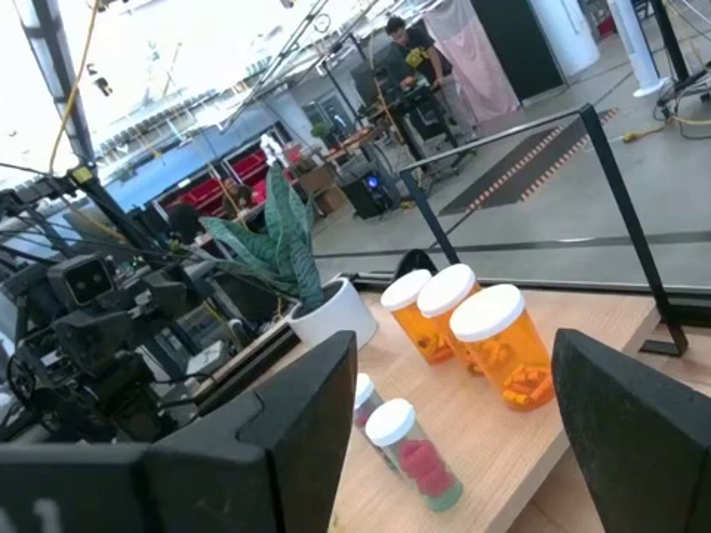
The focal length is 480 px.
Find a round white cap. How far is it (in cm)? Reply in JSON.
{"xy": [391, 421], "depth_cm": 25.0}
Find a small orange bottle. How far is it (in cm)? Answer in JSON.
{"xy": [492, 326], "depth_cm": 26.8}
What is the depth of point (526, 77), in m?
3.931
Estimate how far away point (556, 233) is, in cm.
239.6
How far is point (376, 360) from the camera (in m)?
0.502
